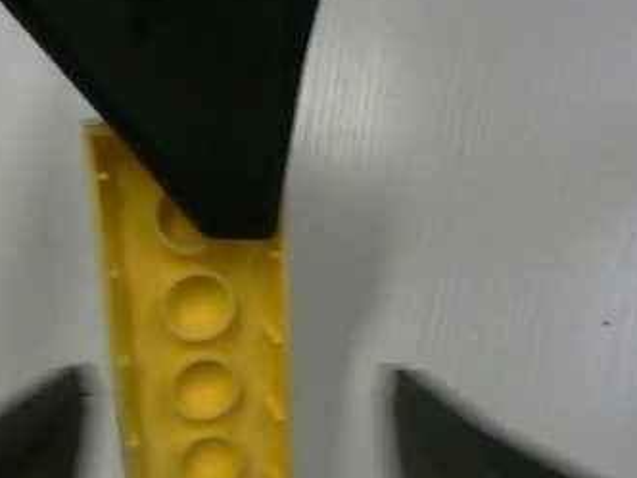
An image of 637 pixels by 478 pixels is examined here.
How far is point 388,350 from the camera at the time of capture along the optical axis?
1.027 ft

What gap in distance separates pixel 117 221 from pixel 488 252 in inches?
8.89

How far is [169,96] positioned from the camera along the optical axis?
0.100m

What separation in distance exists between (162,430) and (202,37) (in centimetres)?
6.8

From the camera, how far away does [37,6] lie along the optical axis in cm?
8.9

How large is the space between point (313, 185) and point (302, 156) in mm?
14

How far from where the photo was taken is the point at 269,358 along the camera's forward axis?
132mm

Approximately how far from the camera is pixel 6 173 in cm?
33.4

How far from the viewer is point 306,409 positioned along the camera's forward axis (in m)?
0.309

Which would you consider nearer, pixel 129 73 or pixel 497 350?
pixel 129 73

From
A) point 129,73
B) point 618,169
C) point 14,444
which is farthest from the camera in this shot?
point 618,169

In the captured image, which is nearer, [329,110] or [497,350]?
[497,350]

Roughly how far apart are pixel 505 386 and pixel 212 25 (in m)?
0.245

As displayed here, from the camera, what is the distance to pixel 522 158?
329mm

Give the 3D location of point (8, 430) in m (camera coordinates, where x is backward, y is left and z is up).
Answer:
(-0.119, 0.051, -0.032)

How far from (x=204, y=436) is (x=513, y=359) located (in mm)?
208

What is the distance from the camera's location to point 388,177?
0.329m

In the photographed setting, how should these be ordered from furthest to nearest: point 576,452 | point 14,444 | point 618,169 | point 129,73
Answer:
1. point 618,169
2. point 576,452
3. point 14,444
4. point 129,73

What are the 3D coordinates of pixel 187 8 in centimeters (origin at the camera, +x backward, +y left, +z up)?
(-9.7, 1.7, 2.9)

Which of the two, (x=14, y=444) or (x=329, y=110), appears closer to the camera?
(x=14, y=444)

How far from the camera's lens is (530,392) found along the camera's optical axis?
0.308 meters

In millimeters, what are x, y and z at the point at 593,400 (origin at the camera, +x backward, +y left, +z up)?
(-307, -111, -66)

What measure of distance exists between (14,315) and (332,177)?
15.2 centimetres
